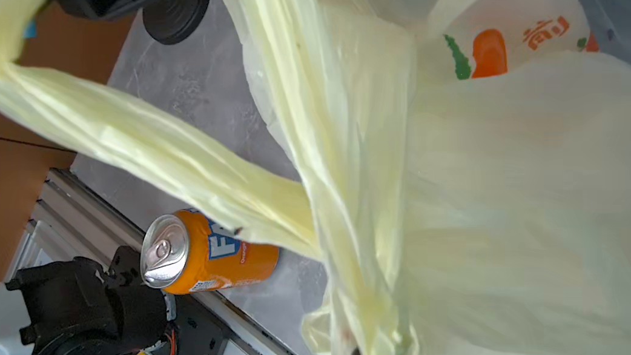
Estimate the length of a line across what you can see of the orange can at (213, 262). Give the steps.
True span: about 11.1 cm
Endpoints: (145, 238), (261, 280)
Apparent span = sqrt((261 - 145)^2 + (280 - 238)^2) = 123 px
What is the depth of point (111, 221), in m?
0.54
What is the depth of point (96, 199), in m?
0.56
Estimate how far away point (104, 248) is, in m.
0.53
